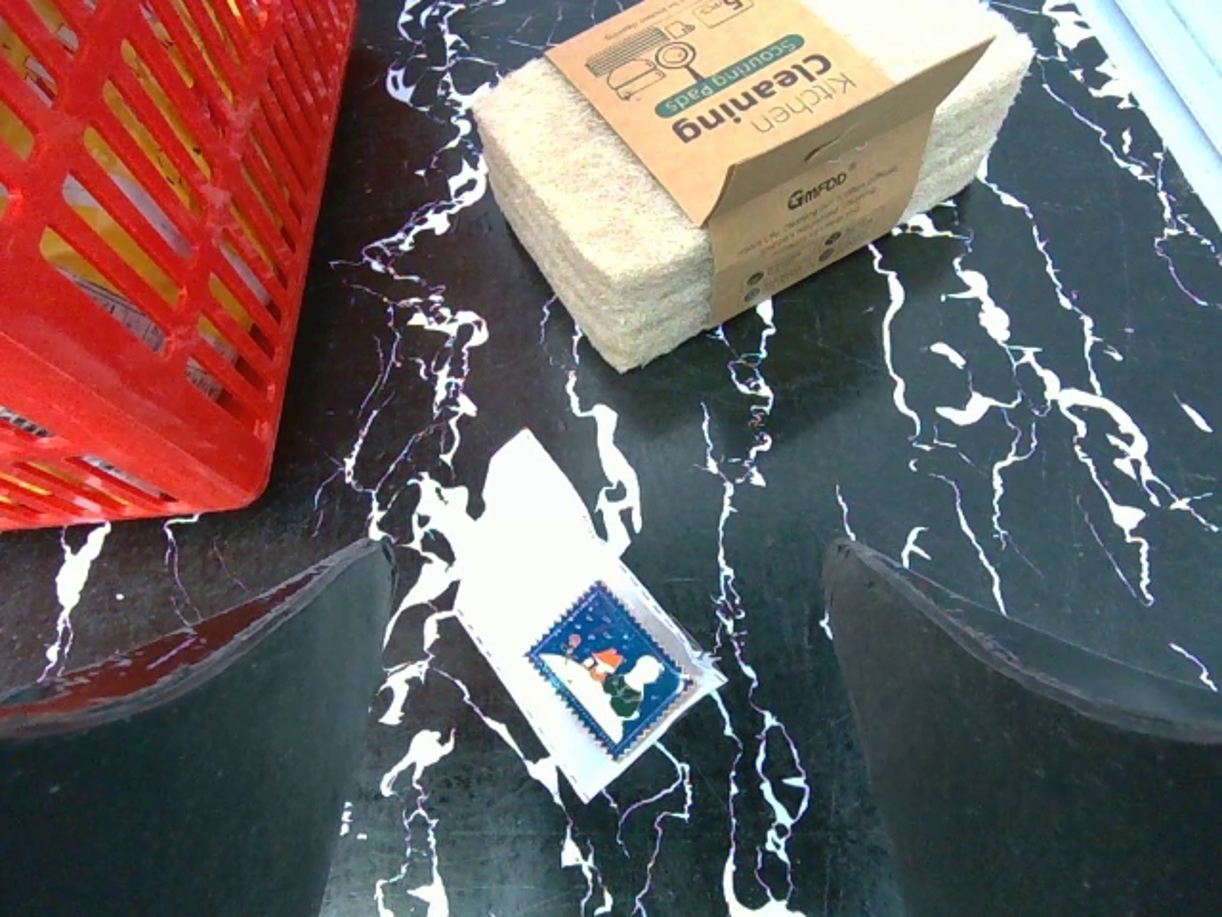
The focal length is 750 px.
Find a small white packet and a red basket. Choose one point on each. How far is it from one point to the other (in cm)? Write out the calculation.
Small white packet: at (600, 669), depth ≈ 19.8 cm
Red basket: at (167, 125), depth ≈ 18.5 cm
Gap in the image plane ≈ 17.6 cm
Depth gap = 19.8 - 18.5 = 1.3 cm
Straight-line distance = √(gap in the image plane² + depth gap²) = √(17.6² + 1.3²) = 17.6 cm
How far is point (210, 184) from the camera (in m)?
0.206
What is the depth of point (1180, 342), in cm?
22.4
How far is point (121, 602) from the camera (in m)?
0.233
